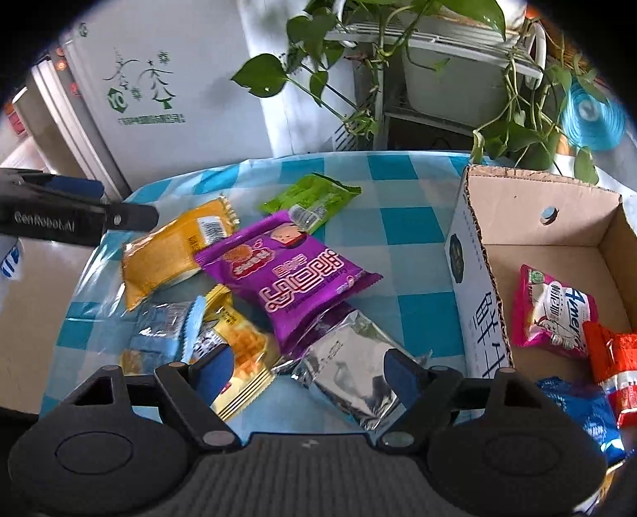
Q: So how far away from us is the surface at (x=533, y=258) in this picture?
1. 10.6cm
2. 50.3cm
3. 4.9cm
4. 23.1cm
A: 4
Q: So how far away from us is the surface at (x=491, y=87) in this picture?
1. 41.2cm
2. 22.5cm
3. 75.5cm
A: 1
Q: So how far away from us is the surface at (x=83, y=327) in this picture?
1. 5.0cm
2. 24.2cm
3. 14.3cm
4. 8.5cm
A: 2
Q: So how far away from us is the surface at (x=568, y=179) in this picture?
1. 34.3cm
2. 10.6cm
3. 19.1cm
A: 3
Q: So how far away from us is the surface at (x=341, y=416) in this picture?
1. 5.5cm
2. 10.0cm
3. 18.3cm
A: 3
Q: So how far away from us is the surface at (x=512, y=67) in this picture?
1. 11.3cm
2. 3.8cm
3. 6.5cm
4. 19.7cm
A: 4
